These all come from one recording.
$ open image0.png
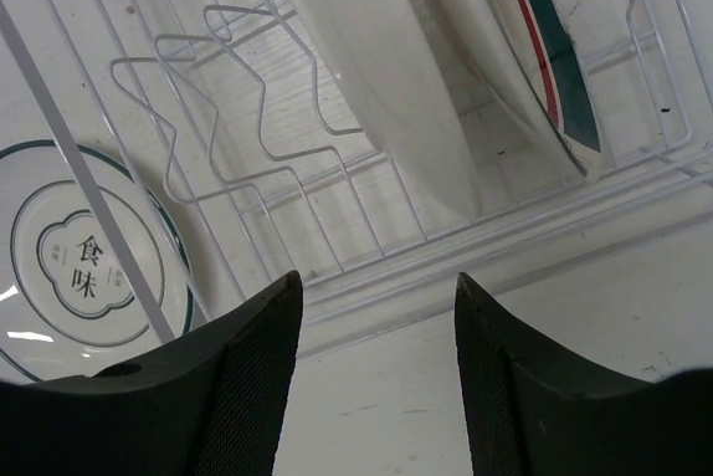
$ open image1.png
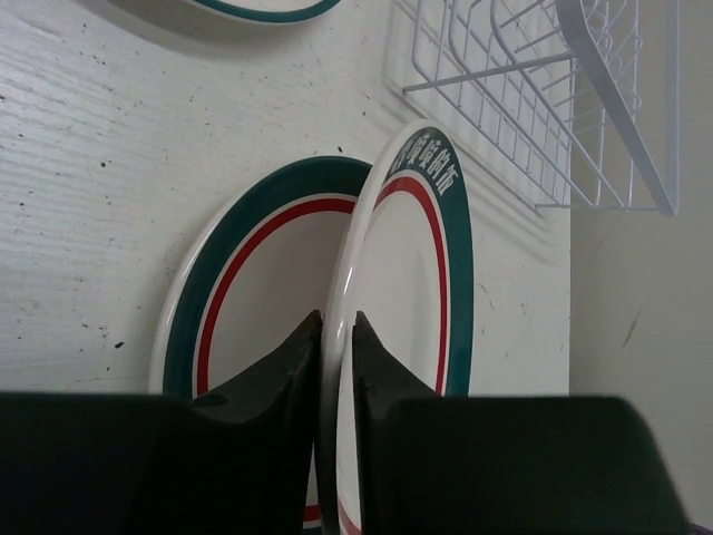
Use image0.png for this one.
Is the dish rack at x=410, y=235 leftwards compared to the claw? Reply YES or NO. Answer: NO
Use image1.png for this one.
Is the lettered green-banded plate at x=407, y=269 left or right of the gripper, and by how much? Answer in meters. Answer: 0.032 m right
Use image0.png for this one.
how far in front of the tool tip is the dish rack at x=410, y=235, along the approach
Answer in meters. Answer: About 0.124 m
